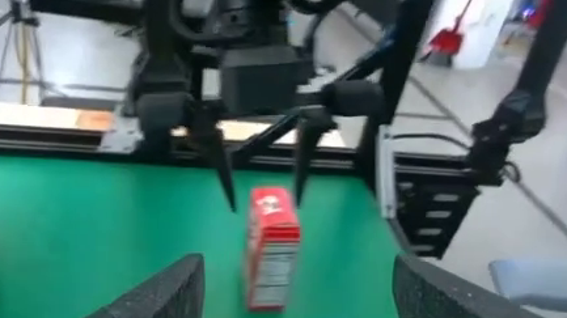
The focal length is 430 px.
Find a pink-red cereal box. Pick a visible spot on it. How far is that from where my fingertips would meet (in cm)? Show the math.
Where the fingertips would meet: pixel (301, 272), depth ≈ 11.0 cm
Pink-red cereal box: pixel (271, 249), depth ≈ 42.6 cm
Forward = object depth - fingertip depth = 42.6 - 11.0 = 31.6 cm
Right of the fingertips ≈ 0.0 cm
Down from the fingertips ≈ 3.2 cm
Distance = √(forward² + right² + down²) = √(31.6² + 0.0² + 3.2²) = 31.8 cm
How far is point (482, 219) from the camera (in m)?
2.323
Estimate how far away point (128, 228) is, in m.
0.557
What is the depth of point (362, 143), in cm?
72.9
